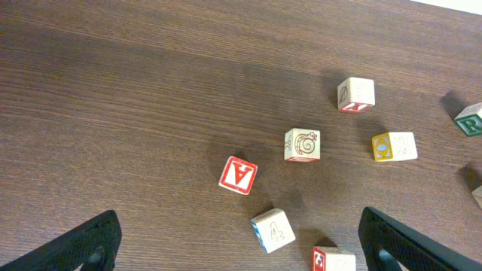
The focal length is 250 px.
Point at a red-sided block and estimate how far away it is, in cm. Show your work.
Location: (334, 260)
Opposite edges: (312, 258), (355, 258)
Apparent size = 355 - 312 = 43 px
Physical size: about 4.2 cm
Distance = focal length * physical size / apparent size = 250 * 4.2 / 43 = 24.4 cm
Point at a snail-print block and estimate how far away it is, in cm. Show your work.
Location: (302, 144)
Opposite edges: (301, 161), (303, 129)
Apparent size = sqrt((303 - 301)^2 + (161 - 129)^2) = 32 px
Physical size: about 3.4 cm
Distance = focal length * physical size / apparent size = 250 * 3.4 / 32 = 26.6 cm
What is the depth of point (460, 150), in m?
0.319
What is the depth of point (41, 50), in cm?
27.6
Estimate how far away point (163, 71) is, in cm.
29.0
